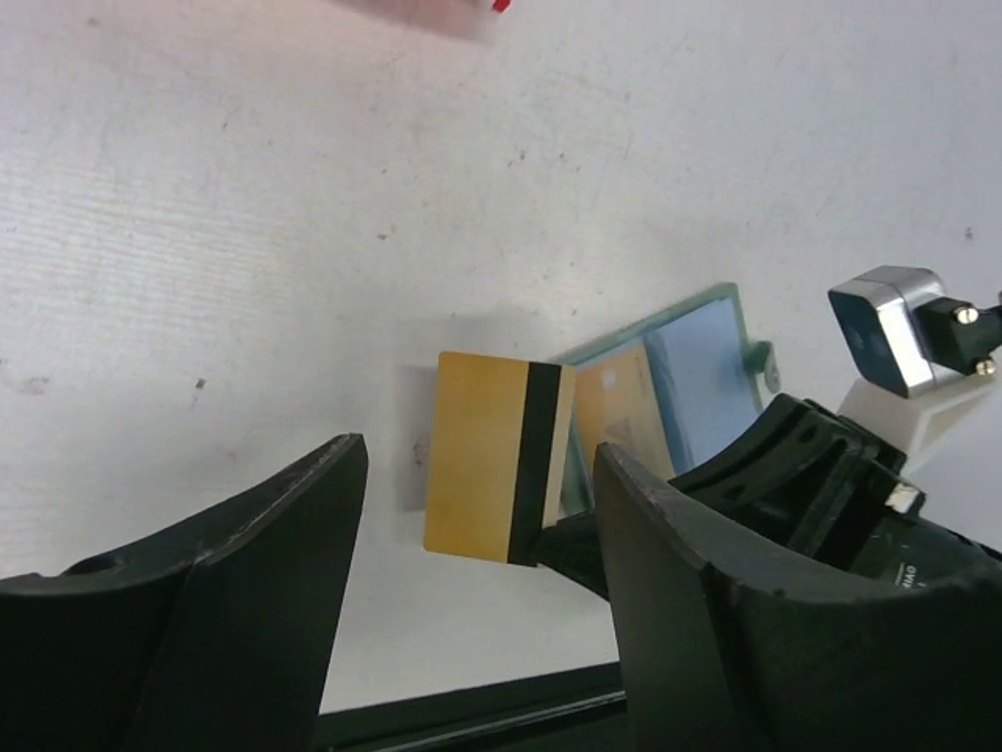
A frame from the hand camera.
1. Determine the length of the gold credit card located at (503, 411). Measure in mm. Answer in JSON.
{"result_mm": 81}
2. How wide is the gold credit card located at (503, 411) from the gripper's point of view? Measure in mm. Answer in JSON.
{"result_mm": 52}
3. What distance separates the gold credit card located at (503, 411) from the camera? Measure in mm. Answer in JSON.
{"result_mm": 237}
